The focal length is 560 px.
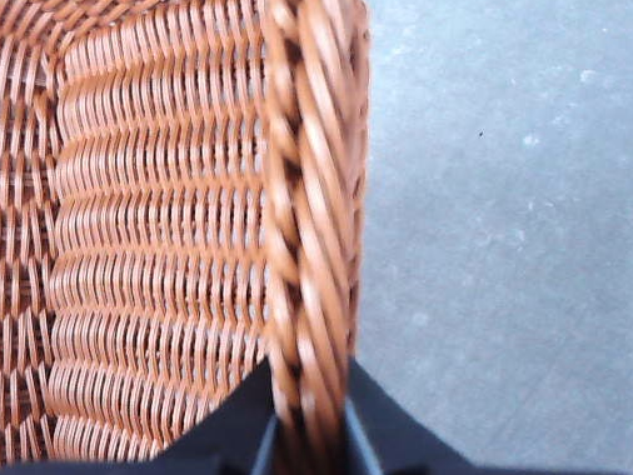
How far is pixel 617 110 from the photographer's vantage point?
1.548 ft

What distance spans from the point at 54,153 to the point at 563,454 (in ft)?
1.124

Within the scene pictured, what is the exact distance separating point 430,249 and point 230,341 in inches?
11.07

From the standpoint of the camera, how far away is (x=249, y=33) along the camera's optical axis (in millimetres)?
183

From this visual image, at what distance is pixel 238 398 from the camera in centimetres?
9.9

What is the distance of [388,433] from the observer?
87 mm

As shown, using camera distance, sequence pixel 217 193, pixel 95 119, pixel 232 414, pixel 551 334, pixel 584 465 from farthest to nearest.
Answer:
pixel 551 334 → pixel 584 465 → pixel 95 119 → pixel 217 193 → pixel 232 414

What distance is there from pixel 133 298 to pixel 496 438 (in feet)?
0.894

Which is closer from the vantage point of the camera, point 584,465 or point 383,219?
point 584,465

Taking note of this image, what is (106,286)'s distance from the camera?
0.694 ft

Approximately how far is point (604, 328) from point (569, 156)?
14.4 centimetres

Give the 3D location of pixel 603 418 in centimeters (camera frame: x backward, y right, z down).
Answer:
(-36.8, 18.7, 11.8)

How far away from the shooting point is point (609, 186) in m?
0.442

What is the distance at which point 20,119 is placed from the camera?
0.713 ft

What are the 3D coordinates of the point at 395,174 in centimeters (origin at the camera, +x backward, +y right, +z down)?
(-47.5, 6.7, -5.3)

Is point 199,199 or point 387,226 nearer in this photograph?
point 199,199

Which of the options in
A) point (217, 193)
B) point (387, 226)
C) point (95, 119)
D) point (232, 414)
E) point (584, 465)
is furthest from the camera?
point (387, 226)

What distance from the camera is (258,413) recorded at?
9.3cm

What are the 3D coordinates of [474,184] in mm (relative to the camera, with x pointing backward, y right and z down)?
(-459, 128, -43)

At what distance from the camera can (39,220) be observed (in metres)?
0.226

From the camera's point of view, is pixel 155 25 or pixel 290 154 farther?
pixel 155 25

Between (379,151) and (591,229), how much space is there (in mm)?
178

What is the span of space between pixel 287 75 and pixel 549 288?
36.6 centimetres
